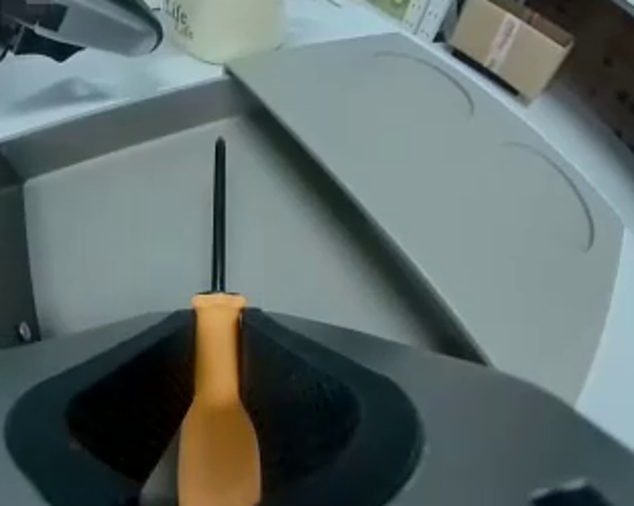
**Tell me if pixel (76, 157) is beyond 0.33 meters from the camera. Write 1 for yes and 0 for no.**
0

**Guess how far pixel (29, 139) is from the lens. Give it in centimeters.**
It's about 10 centimeters away.

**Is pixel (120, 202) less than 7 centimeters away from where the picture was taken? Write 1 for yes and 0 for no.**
0

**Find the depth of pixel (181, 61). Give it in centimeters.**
Close to 21 centimeters.

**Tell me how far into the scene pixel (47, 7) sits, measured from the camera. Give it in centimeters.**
I'd say 8 centimeters.

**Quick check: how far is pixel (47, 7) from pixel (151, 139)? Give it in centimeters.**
It's about 10 centimeters.

